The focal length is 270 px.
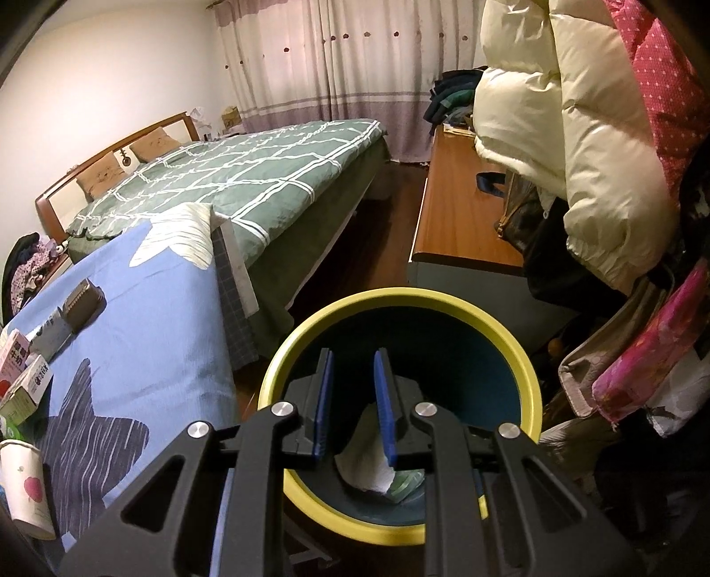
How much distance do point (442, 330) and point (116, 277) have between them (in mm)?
425

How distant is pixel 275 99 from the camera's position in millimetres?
2493

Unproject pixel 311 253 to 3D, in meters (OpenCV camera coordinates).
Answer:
(-0.159, -0.143, 1.051)

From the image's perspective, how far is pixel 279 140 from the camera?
1560 mm

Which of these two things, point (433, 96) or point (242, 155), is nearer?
point (242, 155)

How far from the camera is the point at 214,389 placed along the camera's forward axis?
0.17 meters

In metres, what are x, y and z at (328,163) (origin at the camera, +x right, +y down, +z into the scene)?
(-0.101, -0.546, 1.083)

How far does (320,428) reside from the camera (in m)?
0.07

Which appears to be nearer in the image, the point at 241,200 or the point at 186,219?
the point at 186,219

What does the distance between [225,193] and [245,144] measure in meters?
1.13

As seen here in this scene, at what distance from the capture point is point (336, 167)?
1.10 meters

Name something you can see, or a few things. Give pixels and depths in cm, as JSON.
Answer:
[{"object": "wooden desk", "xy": [461, 213], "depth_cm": 64.9}, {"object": "yellow-rimmed bin", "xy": [399, 302], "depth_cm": 28.2}]

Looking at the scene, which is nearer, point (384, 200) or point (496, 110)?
point (496, 110)

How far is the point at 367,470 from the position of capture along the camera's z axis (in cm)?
32.7

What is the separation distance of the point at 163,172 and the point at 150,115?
39.39 inches

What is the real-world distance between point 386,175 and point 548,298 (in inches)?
97.75

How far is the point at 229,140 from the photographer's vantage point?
211.9 cm

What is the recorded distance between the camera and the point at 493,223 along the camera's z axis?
1.961 feet
